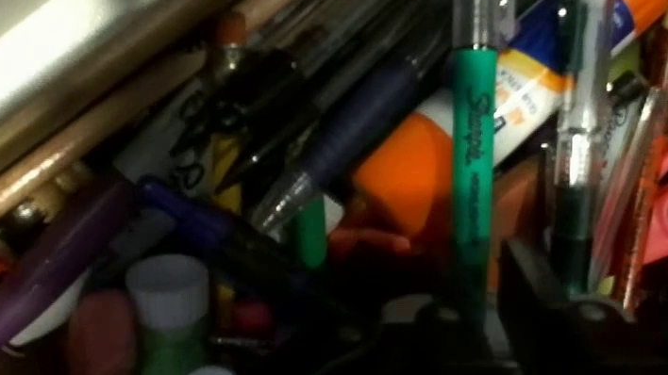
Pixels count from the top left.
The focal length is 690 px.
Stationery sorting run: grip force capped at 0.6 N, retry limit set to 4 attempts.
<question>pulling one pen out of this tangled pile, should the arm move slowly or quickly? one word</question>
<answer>Slowly</answer>
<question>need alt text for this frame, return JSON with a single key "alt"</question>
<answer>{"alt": "Dim close-up of a jumbled pile of pens, markers and other stationery"}</answer>
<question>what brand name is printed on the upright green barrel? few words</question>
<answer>Sharpie</answer>
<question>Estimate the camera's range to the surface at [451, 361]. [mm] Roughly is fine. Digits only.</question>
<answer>104</answer>
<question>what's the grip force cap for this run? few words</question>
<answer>0.6 N</answer>
